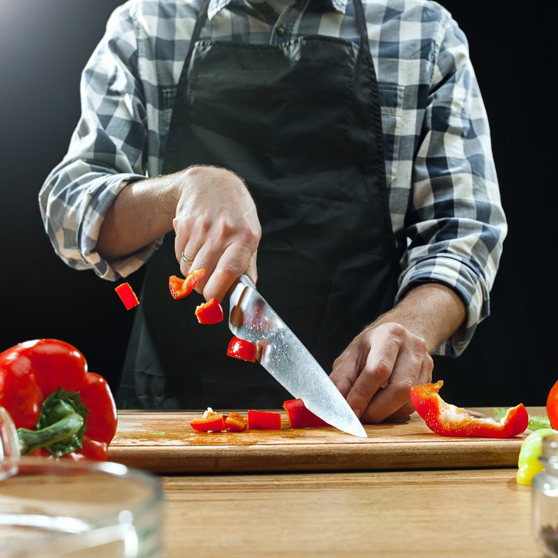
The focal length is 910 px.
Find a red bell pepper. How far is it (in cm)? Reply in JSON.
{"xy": [461, 418], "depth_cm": 85.5}
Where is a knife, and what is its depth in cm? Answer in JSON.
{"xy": [288, 357], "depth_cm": 94.4}
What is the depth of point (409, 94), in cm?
129.1
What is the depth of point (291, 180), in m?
1.246
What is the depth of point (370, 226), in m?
1.259
